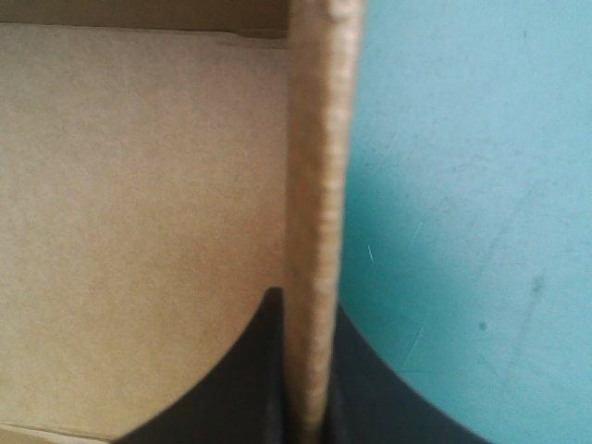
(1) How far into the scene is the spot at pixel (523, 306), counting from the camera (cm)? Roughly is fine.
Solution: 26 cm
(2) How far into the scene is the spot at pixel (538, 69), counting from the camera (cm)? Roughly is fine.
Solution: 27 cm
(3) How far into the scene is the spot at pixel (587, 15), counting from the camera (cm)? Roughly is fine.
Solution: 27 cm
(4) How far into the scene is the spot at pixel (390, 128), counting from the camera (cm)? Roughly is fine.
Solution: 29 cm
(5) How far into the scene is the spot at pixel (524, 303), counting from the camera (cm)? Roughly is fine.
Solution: 26 cm
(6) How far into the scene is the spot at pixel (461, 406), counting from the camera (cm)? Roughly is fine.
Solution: 27 cm
